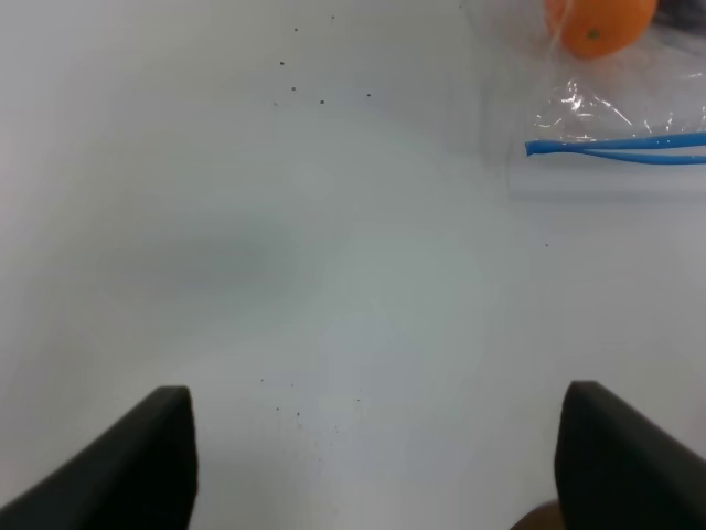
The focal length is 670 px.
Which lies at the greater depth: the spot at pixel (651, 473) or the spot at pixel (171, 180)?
The spot at pixel (171, 180)
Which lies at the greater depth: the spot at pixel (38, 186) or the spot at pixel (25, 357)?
The spot at pixel (38, 186)
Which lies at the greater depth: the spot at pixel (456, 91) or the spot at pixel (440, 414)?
The spot at pixel (456, 91)
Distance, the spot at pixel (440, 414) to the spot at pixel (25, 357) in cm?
23.3 centimetres
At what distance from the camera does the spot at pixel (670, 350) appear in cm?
38.9 centimetres
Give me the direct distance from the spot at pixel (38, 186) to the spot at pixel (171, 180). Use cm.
8.4 centimetres
